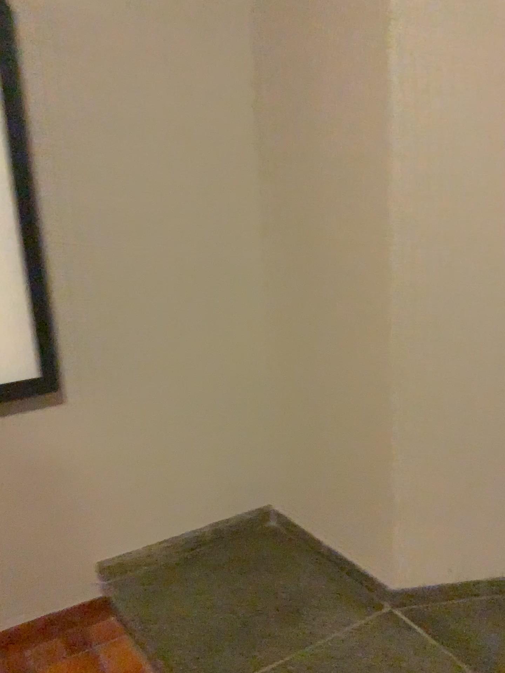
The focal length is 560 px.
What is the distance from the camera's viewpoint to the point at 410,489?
170 centimetres

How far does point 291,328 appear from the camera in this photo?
2.02 metres

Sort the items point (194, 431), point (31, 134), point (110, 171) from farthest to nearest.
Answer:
point (194, 431)
point (110, 171)
point (31, 134)

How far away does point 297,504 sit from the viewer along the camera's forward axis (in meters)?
2.12

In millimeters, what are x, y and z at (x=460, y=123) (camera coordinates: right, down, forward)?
(545, -536, 1460)

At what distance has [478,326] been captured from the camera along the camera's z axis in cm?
158

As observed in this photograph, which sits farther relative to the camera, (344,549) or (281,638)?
(344,549)

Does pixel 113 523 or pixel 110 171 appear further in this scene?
pixel 113 523

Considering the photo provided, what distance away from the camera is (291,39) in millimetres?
1771

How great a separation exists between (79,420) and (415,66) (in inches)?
57.1

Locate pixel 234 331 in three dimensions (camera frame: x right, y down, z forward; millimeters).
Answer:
(-63, 8, 2049)

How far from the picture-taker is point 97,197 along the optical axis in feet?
5.73

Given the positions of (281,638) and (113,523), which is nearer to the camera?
(281,638)

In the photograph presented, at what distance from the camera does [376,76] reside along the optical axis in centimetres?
149

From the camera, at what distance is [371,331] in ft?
5.45

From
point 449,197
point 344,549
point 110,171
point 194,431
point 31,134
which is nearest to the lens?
point 449,197

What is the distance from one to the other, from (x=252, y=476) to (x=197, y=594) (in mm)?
487

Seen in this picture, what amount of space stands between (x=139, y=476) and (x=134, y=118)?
47.5 inches

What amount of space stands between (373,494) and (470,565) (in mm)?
375

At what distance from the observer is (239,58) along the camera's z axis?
1.89m

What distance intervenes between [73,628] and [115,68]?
71.8 inches

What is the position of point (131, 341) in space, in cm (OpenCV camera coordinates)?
(-40, 4, 189)

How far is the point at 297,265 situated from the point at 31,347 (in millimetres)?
895
